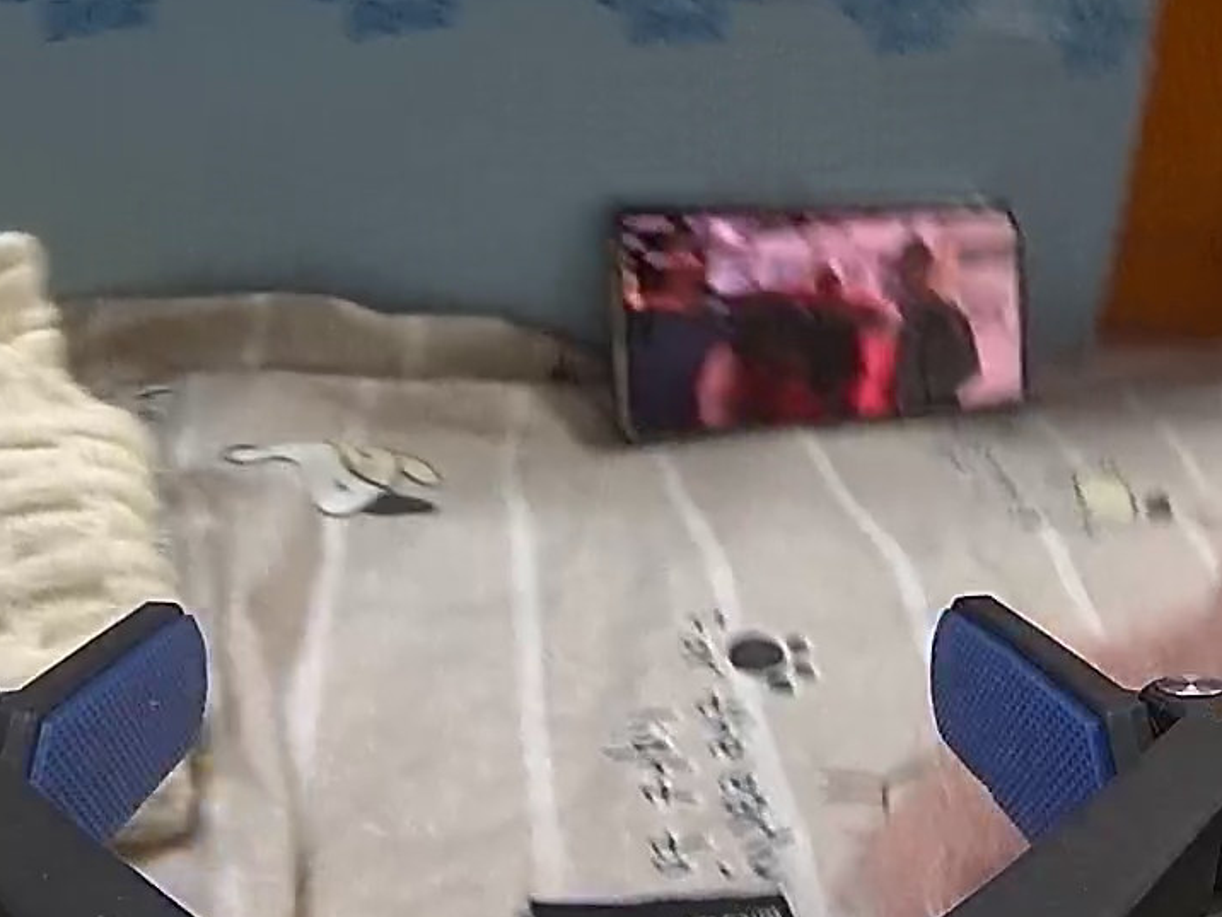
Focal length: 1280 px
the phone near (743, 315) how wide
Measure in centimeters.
about 6.9 cm
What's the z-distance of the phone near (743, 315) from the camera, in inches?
about 15.7 in
